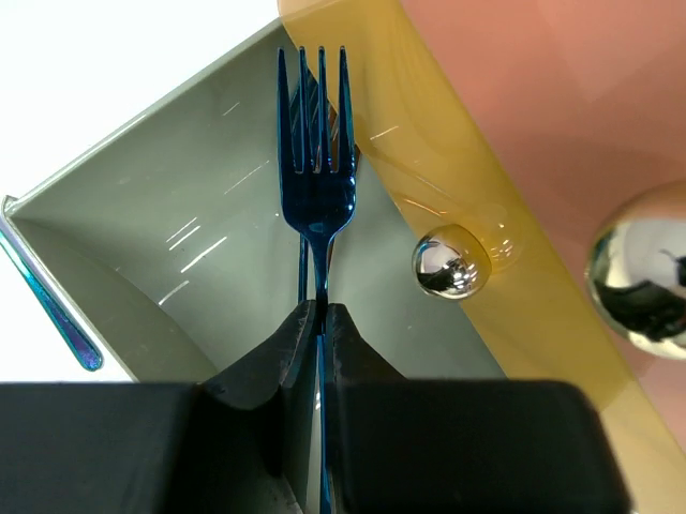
Operator: From where this photo was taken, how far away is the blue fork located at (x=317, y=182)? Measure in cm.
Robot: Around 13.6 cm.
Operator: So how far away from us is the open drawer located at (x=161, y=225) in this picture? Measure in cm.
Robot: Estimated at 23.4 cm.
Operator: Please determine whether the surface at (x=382, y=344) is closer to the camera than the surface at (x=318, y=159). (Y/N)
Robot: N.
Operator: Q: distance between the open drawer located at (x=161, y=225) and the blue fork located at (x=317, y=182)? Measure in cm.
Robot: Estimated: 13.5 cm.
Operator: In the actual world, the surface at (x=382, y=344) is how far from the surface at (x=236, y=299)? Measure in cm.
Robot: 9.2 cm
Operator: Tell me the distance between the surface at (x=168, y=440) and the surface at (x=344, y=176). Measure in cm.
Robot: About 10.9 cm apart.
